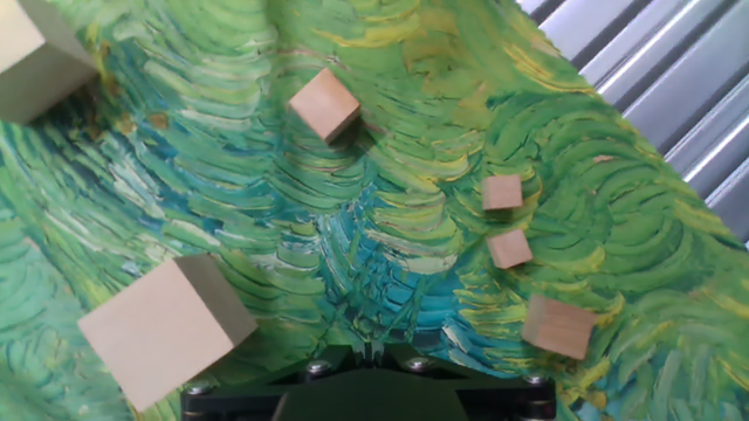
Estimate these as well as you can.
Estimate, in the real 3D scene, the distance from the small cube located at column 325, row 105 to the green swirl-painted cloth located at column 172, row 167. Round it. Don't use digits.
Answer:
eleven centimetres
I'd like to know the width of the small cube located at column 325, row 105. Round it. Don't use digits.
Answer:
three centimetres
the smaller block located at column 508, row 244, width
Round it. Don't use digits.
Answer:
two centimetres
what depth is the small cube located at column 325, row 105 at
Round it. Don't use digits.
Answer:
thirty-one centimetres
